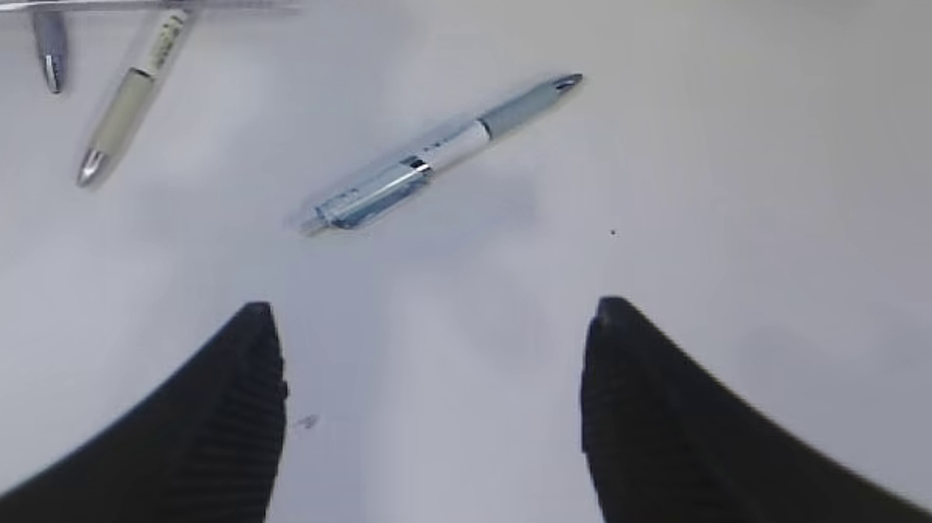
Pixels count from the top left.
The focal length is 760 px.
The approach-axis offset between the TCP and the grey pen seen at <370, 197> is 0.195 metres.
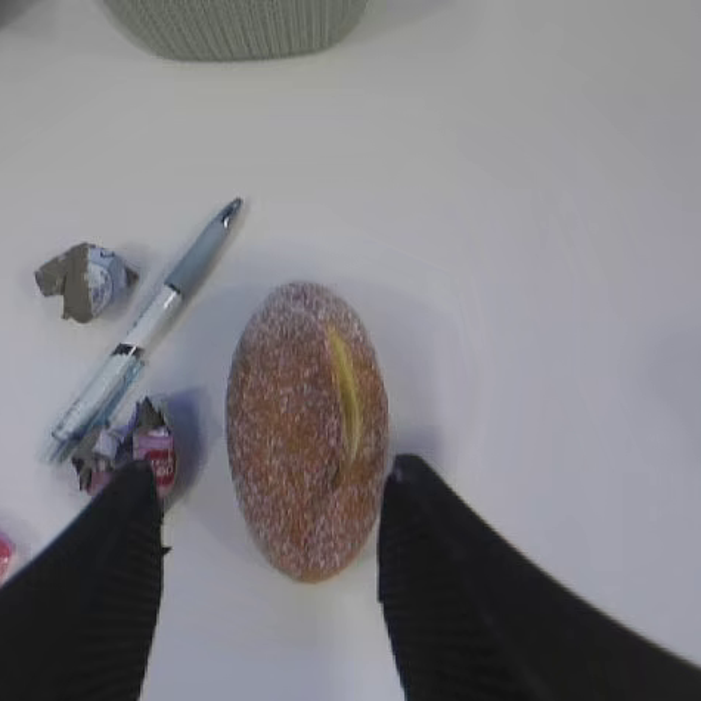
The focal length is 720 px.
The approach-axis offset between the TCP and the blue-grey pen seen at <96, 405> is 0.181 metres.
